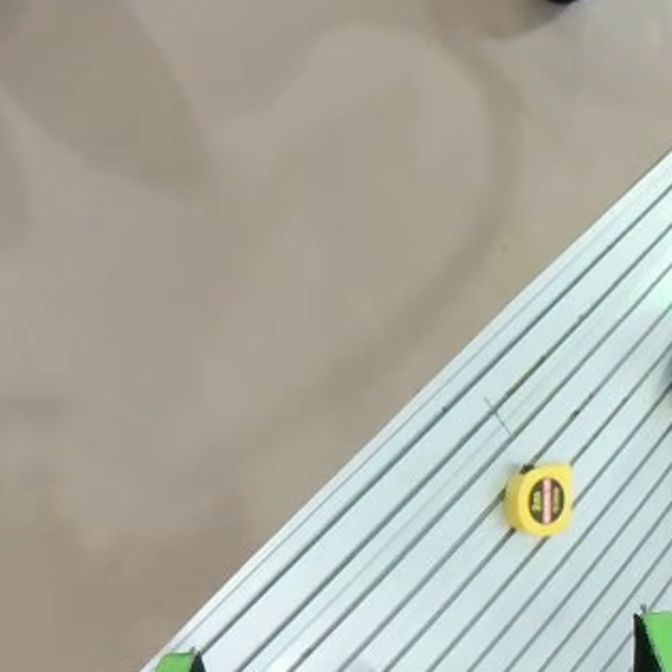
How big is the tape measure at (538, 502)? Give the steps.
Physical span ≈ 5.6 cm
Opposite edges: (538, 466), (538, 534)
Span in pixels = 534 - 466 = 68 px
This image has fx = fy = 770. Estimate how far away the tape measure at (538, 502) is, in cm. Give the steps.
Distance from the camera = focal length * physical span / span in pixels = 770 * 5.6 / 68 = 63.4 cm
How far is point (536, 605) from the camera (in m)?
0.666
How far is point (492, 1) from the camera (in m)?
0.463
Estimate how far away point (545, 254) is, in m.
0.487
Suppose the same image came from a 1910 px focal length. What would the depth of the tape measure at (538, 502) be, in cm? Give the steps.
Distance from the camera = focal length * physical span / span in pixels = 1910 * 5.6 / 68 = 157.3 cm
